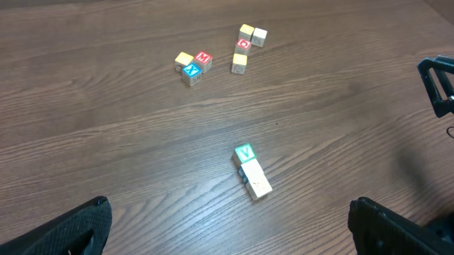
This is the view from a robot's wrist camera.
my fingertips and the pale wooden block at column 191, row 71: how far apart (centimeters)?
41.2
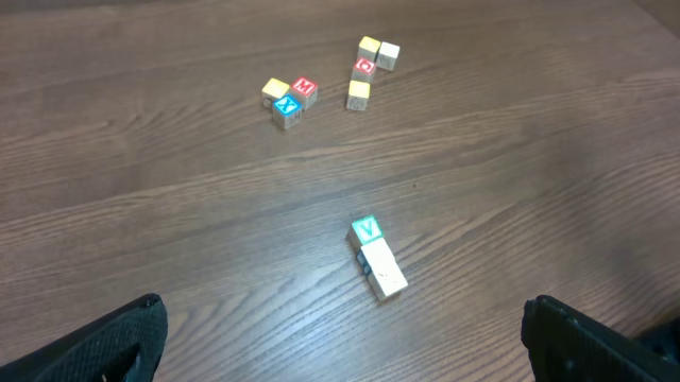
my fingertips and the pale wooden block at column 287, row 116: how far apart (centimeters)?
40.3
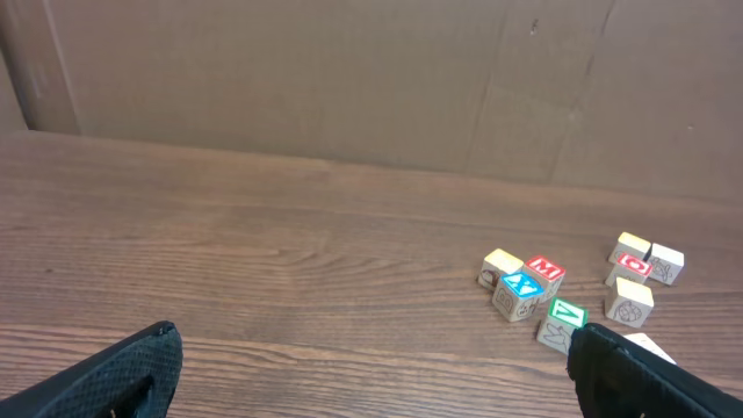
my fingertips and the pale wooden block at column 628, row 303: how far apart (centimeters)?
35.1
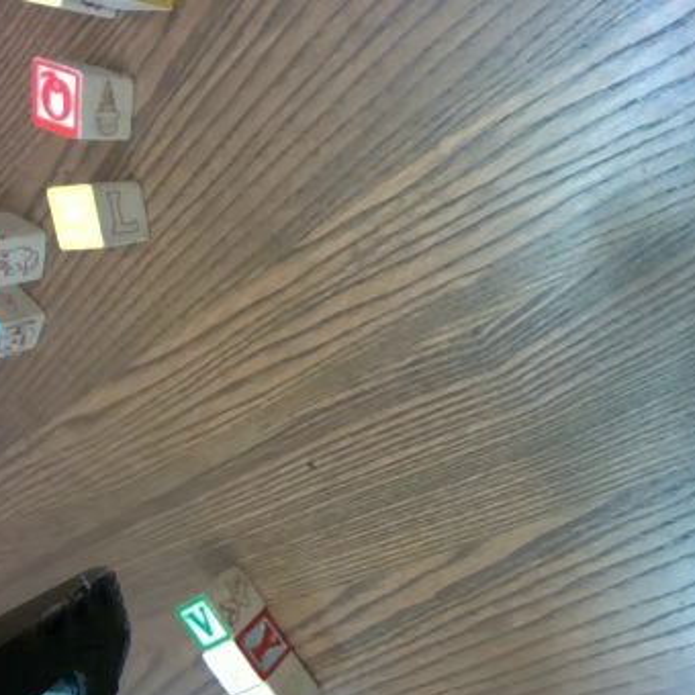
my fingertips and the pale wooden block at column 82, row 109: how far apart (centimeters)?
30.0
